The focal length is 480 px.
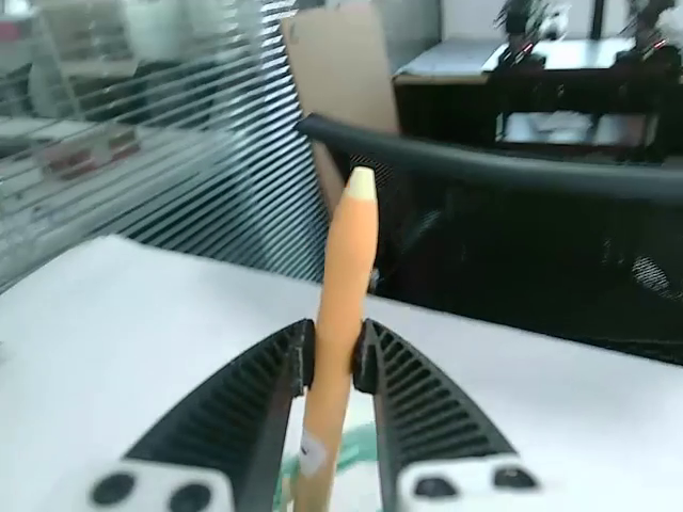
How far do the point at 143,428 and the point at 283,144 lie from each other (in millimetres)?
799

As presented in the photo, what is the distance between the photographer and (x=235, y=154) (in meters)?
0.995

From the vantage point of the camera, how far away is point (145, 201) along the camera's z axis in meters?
0.838

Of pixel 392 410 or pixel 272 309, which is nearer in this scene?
pixel 392 410

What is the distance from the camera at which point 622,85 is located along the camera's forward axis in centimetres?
100.4

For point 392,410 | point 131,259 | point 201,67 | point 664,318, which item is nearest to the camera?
point 392,410

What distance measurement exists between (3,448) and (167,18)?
2.274 feet

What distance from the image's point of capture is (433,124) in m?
1.276

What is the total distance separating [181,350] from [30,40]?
0.494 meters

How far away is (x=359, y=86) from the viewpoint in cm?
115.6

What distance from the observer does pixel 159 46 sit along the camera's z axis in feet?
2.661

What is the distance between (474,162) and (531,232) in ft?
0.368

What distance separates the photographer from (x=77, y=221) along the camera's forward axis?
0.745 meters

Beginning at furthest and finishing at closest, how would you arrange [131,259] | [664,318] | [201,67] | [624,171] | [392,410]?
[201,67], [131,259], [664,318], [624,171], [392,410]

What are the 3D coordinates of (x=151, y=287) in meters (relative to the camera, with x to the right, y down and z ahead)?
(-0.248, 0.038, 0.595)

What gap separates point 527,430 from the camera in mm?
376

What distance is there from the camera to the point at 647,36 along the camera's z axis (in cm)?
93.1

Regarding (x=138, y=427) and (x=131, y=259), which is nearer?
(x=138, y=427)

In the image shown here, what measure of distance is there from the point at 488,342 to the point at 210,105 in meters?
0.721

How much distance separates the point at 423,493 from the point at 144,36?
88.7 cm

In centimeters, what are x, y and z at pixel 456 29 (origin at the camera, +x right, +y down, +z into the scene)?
(34.7, -75.6, 160.6)

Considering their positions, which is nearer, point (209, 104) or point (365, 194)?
point (365, 194)

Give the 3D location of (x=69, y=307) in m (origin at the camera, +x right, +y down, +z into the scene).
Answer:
(-0.336, 0.061, 0.576)
